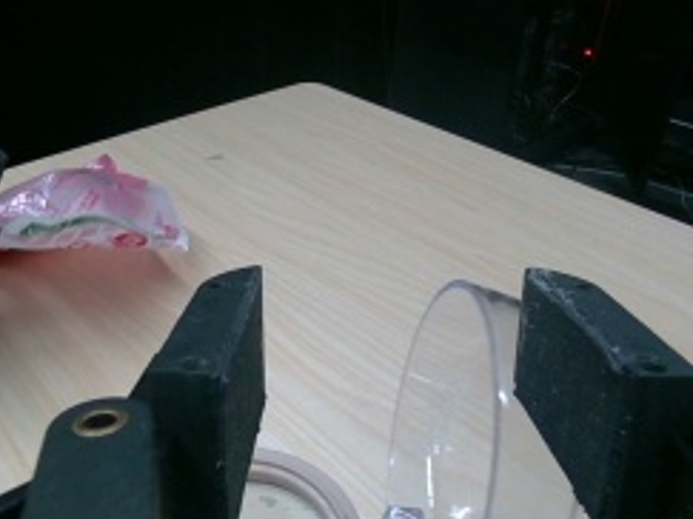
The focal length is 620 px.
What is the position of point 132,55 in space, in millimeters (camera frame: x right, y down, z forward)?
(-411, -392, 1192)

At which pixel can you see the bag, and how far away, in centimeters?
(84, 215), 42.0 centimeters

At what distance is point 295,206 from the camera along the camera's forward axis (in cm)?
52.3

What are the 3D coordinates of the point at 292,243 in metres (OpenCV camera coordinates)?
(-0.042, -0.012, 0.477)

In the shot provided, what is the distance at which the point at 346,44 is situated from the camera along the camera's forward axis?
1.632 meters

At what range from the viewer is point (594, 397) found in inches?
3.01

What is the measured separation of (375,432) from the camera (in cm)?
33.0

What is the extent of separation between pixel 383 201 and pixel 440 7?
1.216 metres

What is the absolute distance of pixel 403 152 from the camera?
61.6cm

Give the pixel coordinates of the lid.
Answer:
[477, 434]

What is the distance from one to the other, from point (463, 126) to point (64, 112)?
3.435 ft

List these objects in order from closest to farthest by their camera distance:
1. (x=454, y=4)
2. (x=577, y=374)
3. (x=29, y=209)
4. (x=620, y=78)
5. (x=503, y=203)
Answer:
(x=577, y=374)
(x=29, y=209)
(x=503, y=203)
(x=454, y=4)
(x=620, y=78)

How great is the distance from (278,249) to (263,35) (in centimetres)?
110.1

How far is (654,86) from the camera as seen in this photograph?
5.334 ft

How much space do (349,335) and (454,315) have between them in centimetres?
23.5

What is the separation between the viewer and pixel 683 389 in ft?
0.228

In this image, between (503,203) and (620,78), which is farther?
(620,78)

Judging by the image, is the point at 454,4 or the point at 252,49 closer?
the point at 252,49

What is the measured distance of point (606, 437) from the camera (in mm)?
74
